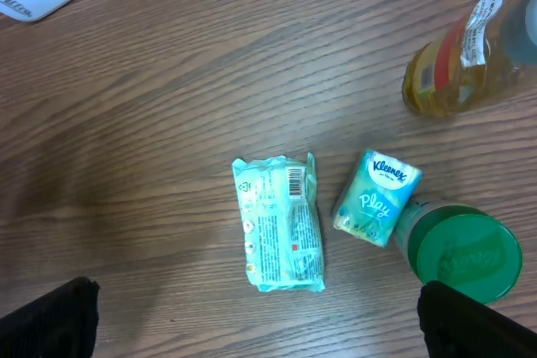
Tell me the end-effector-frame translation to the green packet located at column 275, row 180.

Move 0.008 m to the right, 0.053 m down and 0.193 m forward.

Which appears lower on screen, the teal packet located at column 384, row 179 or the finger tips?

In the photo, the finger tips appear lower than the teal packet located at column 384, row 179.

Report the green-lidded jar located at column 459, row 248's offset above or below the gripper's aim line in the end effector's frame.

Move 0.060 m down.

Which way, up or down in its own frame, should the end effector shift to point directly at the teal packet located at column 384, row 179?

In the gripper's own frame, the vertical direction toward the teal packet located at column 384, row 179 is down.

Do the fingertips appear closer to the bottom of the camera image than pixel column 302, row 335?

No.

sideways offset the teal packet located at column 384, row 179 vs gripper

About 0.098 m to the right, I think.

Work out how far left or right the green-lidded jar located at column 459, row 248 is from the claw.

Something like 0.129 m to the right.

